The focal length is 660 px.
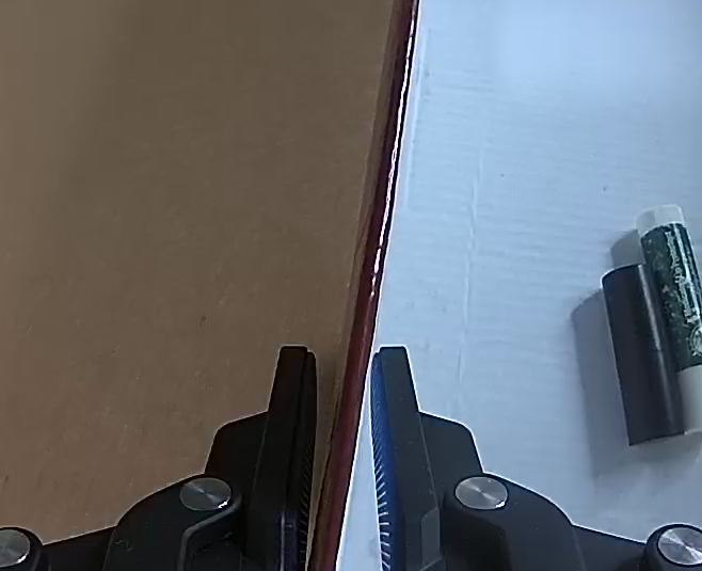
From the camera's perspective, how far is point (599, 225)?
0.666 feet

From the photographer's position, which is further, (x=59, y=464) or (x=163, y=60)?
(x=163, y=60)

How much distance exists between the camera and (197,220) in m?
0.210

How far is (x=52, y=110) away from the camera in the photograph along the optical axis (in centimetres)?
22.9

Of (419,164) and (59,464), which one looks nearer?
(59,464)

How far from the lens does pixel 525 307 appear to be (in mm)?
195

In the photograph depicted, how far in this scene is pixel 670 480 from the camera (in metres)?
0.174

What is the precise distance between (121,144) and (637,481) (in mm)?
204

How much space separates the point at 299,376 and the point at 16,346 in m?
0.135

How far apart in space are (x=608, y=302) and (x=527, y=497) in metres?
0.123

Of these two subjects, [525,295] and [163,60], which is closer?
[525,295]

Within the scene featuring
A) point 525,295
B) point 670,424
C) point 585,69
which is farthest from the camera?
point 585,69

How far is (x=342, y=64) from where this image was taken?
23.1 centimetres

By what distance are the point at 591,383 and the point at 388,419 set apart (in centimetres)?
11.1

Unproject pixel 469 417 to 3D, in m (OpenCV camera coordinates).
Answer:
(0.034, 0.038, 0.184)

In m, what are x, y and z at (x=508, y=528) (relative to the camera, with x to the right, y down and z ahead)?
(0.019, 0.030, 0.075)

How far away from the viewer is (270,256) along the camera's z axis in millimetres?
205

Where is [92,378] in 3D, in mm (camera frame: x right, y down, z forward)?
(-80, 31, 193)

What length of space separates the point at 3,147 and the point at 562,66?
0.706ft

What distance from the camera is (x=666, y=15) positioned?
9.23 inches

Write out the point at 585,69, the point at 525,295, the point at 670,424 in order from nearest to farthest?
the point at 670,424
the point at 525,295
the point at 585,69

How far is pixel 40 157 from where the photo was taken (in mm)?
221
